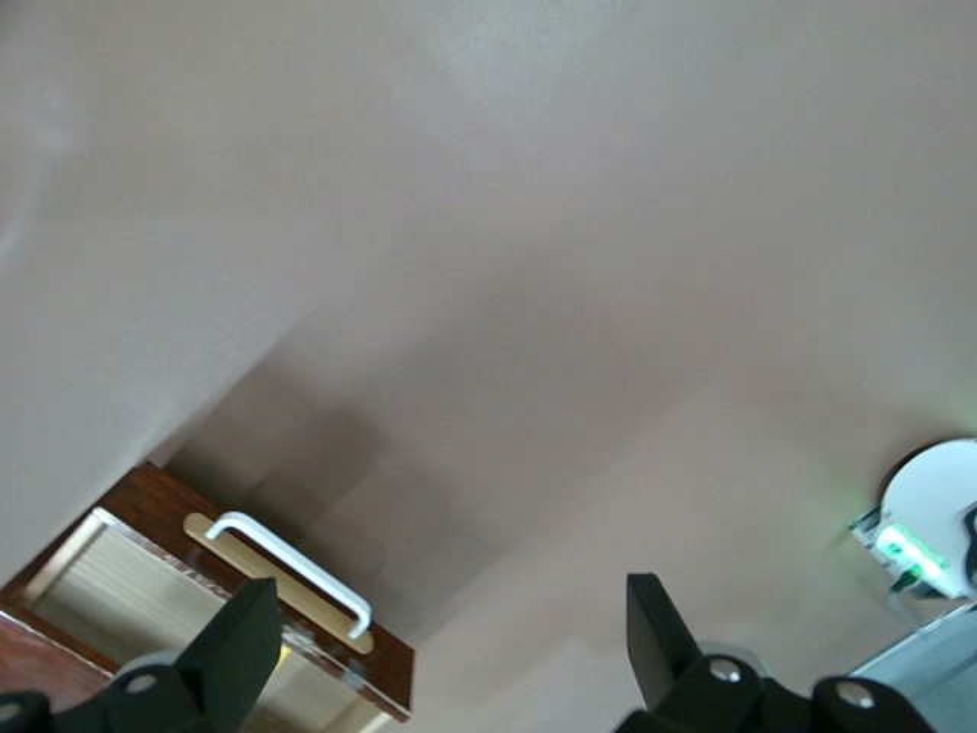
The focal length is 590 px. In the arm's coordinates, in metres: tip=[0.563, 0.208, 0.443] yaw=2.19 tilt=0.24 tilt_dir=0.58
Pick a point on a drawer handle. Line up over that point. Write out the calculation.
Drawer handle: pixel (299, 562)
Spot straight below the gripper: (480, 271)
Error right in the image ≈ -0.159 m
Error up in the image ≈ -0.225 m
Image right, in the arm's axes = (cos(yaw), sin(yaw)) = (cos(2.19), sin(2.19)) = (-0.580, 0.814)
Image up, in the arm's axes = (-sin(yaw), cos(yaw)) = (-0.814, -0.580)
Move = error right × image right + error up × image up = -0.159 × (-0.580, 0.814) + (-0.225) × (-0.814, -0.580) = (0.275, 0.001) m
Target = tip + move = (0.563, 0.208) + (0.275, 0.001) = (0.838, 0.209) m
Distance to move = √(0.275² + 0.001²) = 0.275 m
Lined up to begin with (within 0.02 m)? 0.275 ≥ 0.02, so no
